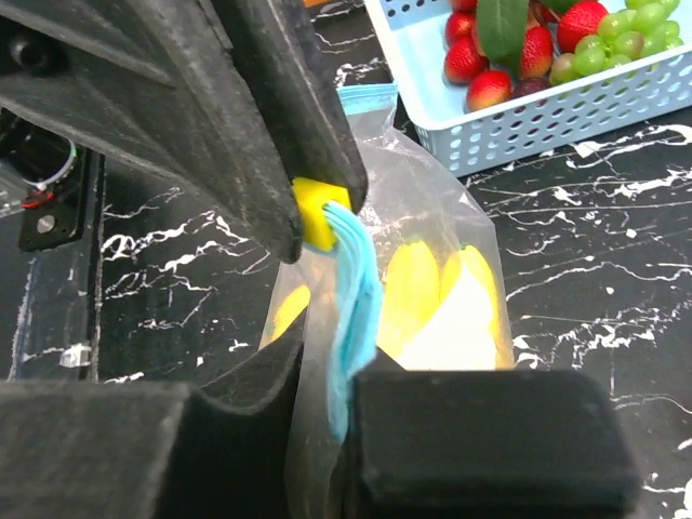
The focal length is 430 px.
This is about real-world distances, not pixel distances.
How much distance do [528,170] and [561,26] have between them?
108 millimetres

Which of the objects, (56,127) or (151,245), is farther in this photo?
(151,245)

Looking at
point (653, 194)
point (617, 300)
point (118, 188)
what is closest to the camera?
point (617, 300)

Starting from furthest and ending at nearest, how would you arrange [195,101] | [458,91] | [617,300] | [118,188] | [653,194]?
[118,188]
[458,91]
[653,194]
[617,300]
[195,101]

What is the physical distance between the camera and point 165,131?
80 mm

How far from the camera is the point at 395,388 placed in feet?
0.12

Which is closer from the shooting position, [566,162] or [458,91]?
[566,162]

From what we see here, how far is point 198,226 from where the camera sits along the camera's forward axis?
1.307ft

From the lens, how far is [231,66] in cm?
6.5

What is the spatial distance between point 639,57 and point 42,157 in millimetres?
528

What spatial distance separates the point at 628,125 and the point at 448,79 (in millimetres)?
157

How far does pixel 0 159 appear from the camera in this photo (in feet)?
1.34

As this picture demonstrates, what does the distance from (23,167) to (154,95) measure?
458mm

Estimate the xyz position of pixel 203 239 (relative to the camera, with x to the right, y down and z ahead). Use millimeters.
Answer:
(-132, -22, 392)

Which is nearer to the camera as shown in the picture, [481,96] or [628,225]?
[628,225]

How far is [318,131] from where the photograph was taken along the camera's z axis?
73mm

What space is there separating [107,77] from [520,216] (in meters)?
0.31

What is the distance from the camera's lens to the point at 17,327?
0.40 m

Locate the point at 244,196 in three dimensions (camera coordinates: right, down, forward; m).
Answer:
(-0.018, -0.012, 0.075)

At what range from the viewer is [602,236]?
1.030ft

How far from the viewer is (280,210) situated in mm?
72

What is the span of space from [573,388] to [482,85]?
355mm

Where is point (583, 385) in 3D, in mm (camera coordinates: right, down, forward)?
(20, 10, 36)
